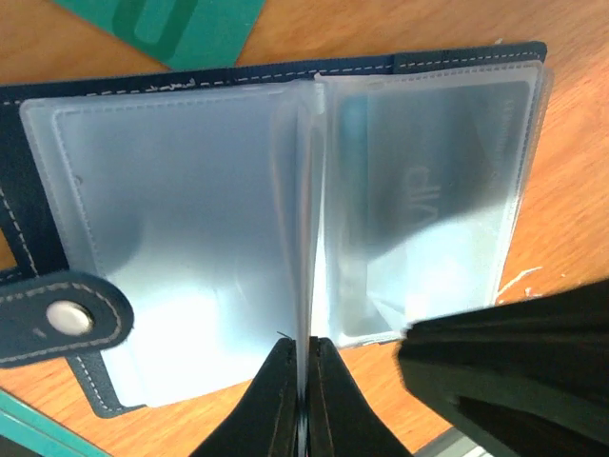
[request] To put the teal credit card at [186, 33] at the image centre by turning the camera, should the camera turn right or left?
[reply] left
[request] Would it be wrong to say the teal credit card at [186, 33] is in the left half of the picture?
[reply] no
